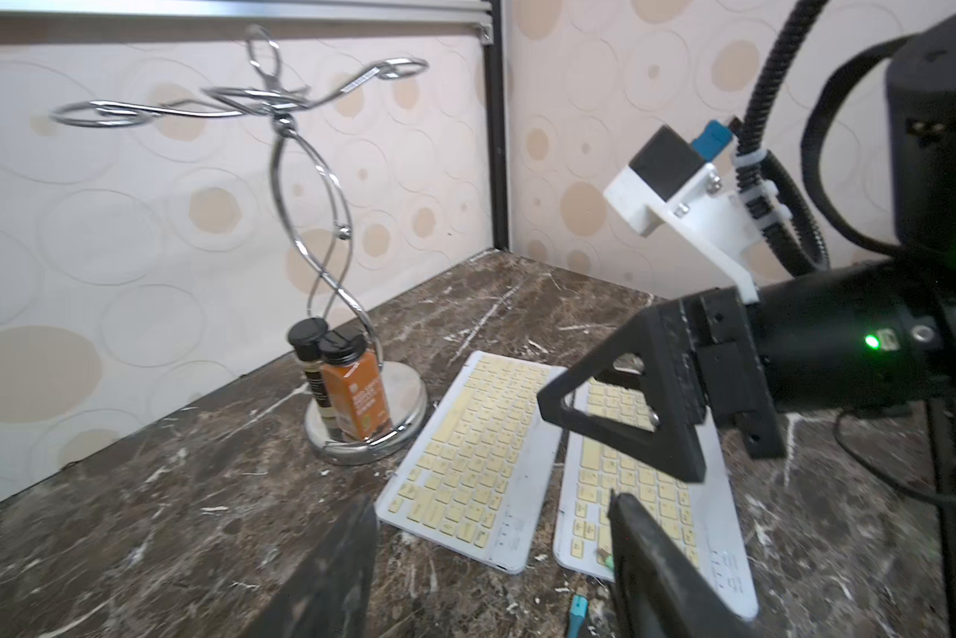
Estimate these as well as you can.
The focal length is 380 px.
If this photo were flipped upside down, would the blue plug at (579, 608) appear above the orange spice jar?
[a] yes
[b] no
[a] yes
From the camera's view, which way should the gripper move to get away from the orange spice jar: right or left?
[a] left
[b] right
[b] right
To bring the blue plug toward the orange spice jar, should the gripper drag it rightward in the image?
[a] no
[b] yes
[a] no
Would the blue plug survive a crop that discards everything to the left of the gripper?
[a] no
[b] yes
[b] yes
